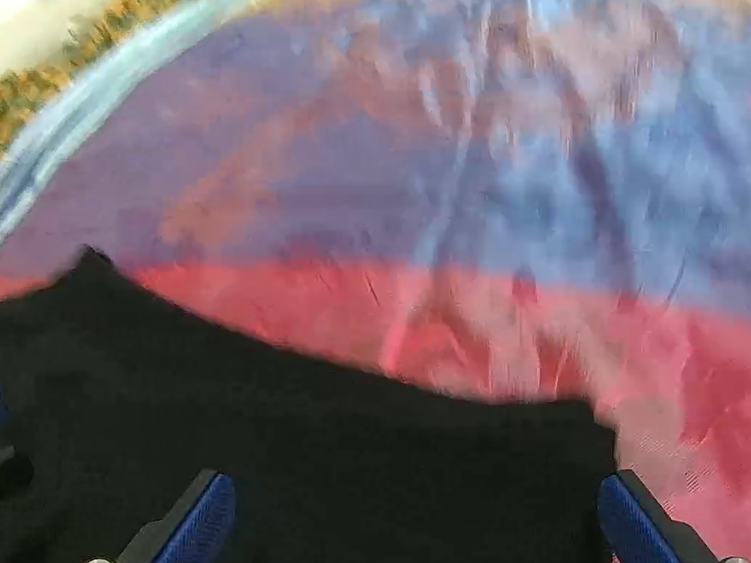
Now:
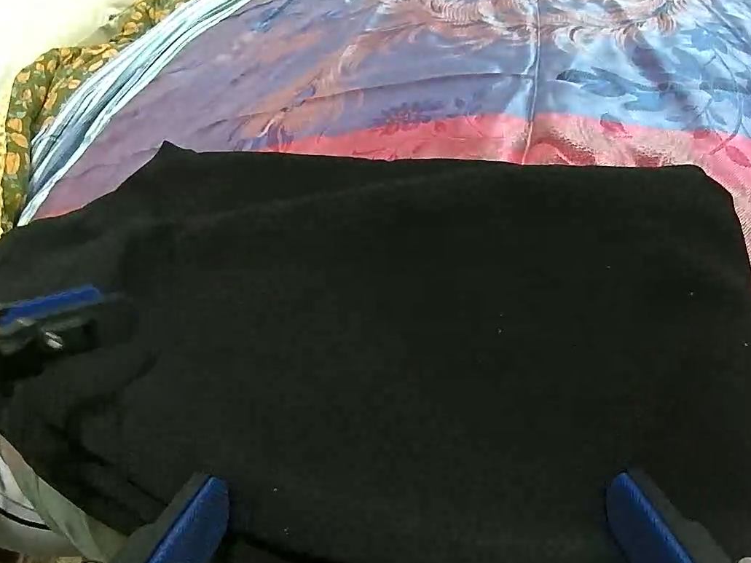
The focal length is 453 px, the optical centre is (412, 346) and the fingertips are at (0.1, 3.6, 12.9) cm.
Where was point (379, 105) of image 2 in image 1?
[288, 226]
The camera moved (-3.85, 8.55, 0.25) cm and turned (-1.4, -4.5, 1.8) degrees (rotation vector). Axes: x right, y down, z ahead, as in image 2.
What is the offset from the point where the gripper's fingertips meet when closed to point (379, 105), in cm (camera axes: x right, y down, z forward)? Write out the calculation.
Match in image 1: (288, 226)
Lens distortion: too large to triangulate
Depth ≈ 28.2 cm
Right of the camera ≈ -2.3 cm
Down from the camera ≈ -16.7 cm
Offset = (right, down, depth) - fingertips = (-2.3, -16.7, 28.2) - (0.1, 3.6, 12.9) = (-2.4, -20.3, 15.3) cm
Would the fingertips close on that exact spot? no
